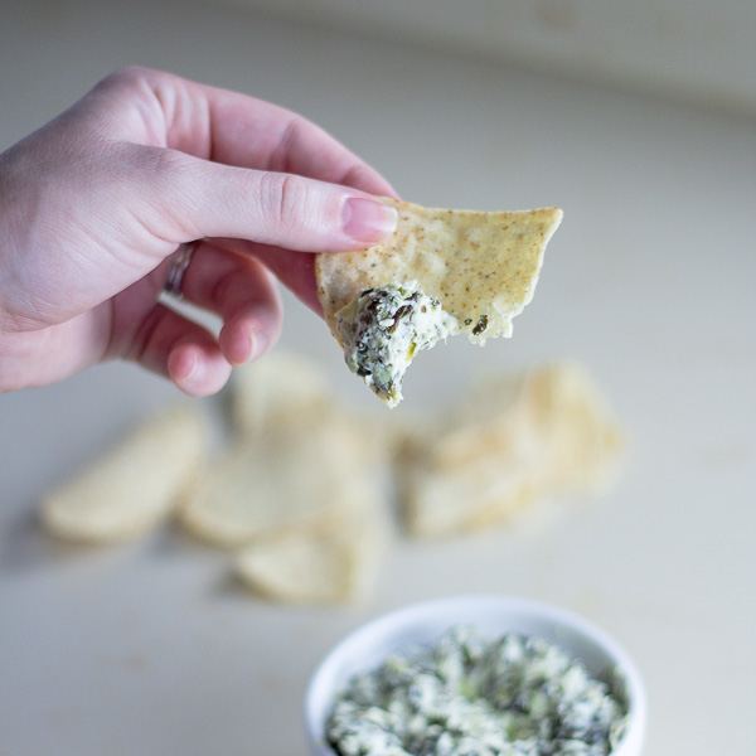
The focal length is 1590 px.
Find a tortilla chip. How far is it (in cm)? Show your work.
Location: (441, 272)
Edges: (323, 308), (560, 222)
Size in pixels = √((560 - 323)² + (308 - 222)²) = 252 px
Physical size ≈ 5.8 cm
Distance = focal length × physical size / size in pixels = 1590 × 5.8 / 252 = 36.6 cm
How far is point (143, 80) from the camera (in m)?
0.405
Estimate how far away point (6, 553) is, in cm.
47.8
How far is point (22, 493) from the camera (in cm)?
50.5
